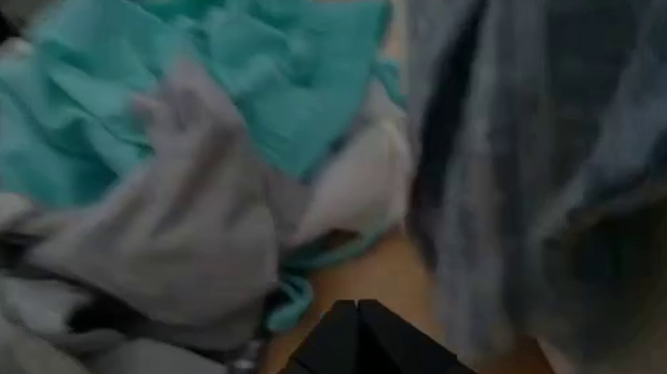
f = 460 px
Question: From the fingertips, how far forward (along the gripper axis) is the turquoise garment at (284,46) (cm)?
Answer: 28.6 cm ahead.

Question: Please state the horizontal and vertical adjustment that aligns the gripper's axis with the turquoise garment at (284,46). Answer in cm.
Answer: Move the gripper 3.3 cm left and 7.0 cm up.

